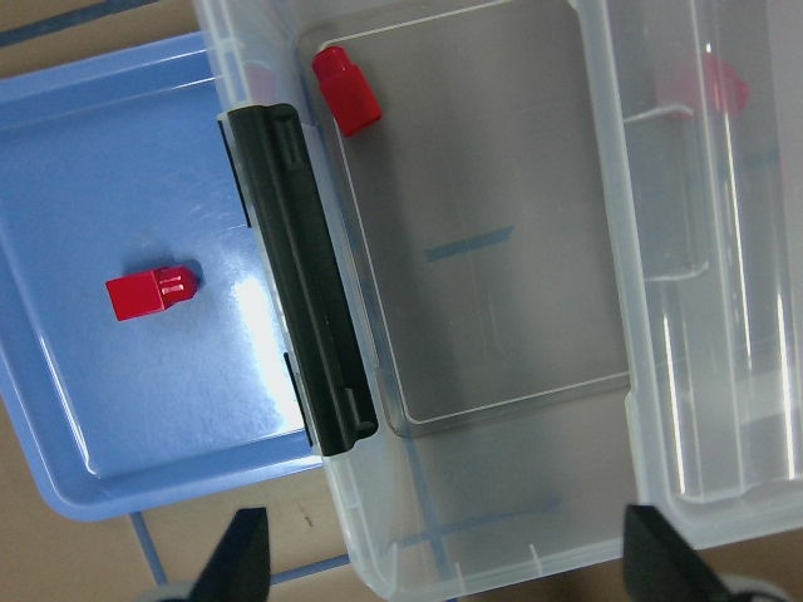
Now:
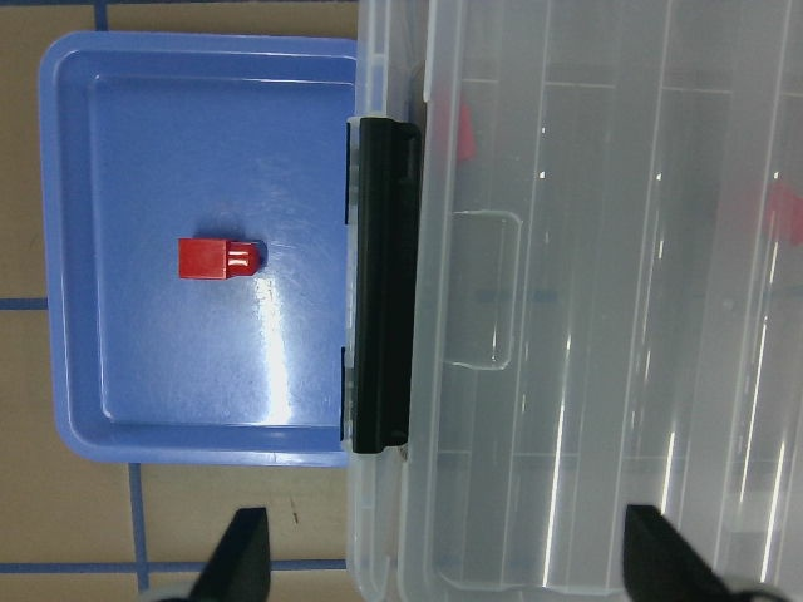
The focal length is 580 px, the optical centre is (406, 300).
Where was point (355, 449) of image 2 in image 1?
[324, 453]
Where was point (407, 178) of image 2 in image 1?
[295, 163]
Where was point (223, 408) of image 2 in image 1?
[206, 435]
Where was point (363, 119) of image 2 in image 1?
[230, 113]
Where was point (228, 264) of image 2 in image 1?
[163, 293]
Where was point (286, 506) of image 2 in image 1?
[295, 512]
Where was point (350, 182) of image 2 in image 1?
[240, 182]
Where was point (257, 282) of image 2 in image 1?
[202, 302]
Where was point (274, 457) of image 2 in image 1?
[269, 470]
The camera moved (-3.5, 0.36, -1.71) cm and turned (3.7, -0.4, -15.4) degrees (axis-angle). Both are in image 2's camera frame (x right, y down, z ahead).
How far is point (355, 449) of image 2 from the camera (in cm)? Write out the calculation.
Match in image 1: (324, 453)
Lens distortion: small
Without the rotation = (324, 453) rotated by (-3.7, 0.4, 15.4) degrees = (283, 466)
Parallax in x = 283 - 355 = -72 px
Pixels from centre = 283 - 406 = -123 px
Depth = (focal length * move right - pixels from centre * move ahead) / parallax = (580 * (-3.5) - (-123) * (-1.71)) / (-72) = (-2030 - 210.33) / (-72) = -2240.33 / (-72) = 31.1 cm
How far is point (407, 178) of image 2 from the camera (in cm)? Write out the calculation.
Match in image 1: (295, 163)
Lens distortion: small
Without the rotation = (295, 163) rotated by (-3.7, 0.4, 15.4) degrees = (335, 178)
Parallax in x = 335 - 407 = -72 px
Pixels from centre = 335 - 406 = -71 px
Depth = (focal length * move right - pixels from centre * move ahead) / parallax = (580 * (-3.5) - (-71) * (-1.71)) / (-72) = (-2030 - 121.41) / (-72) = -2151.41 / (-72) = 29.9 cm
